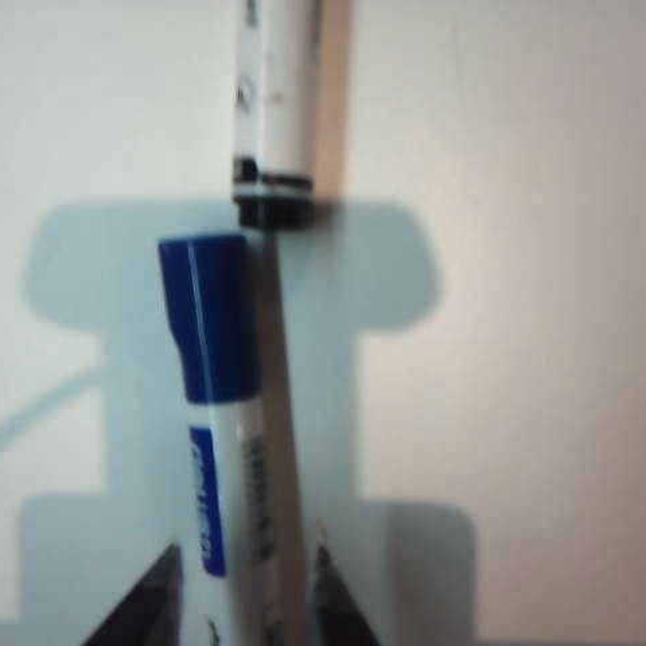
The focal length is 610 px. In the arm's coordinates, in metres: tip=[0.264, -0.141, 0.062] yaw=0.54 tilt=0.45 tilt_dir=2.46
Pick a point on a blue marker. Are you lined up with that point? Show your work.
Blue marker: at (220, 446)
Where the gripper would land: (281, 504)
Gap right in the image ≈ -0.011 m
Gap up in the image ≈ 0.013 m
Image right, in the arm's axes = (cos(yaw), sin(yaw)) = (cos(0.54), sin(0.54)) = (0.858, 0.514)
Image up, in the arm's axes = (-sin(yaw), cos(yaw)) = (-0.514, 0.858)
Move = gap right · image right + gap up · image up = -0.011 · (0.858, 0.514) + 0.013 · (-0.514, 0.858) = (-0.016, 0.005) m
Target = tip + move = (0.264, -0.141) + (-0.016, 0.005) = (0.248, -0.136) m
Length of the move = √((-0.016)² + 0.005²) = 0.017 m
Lined up (within 0.02 m)? 0.017 < 0.02, so yes
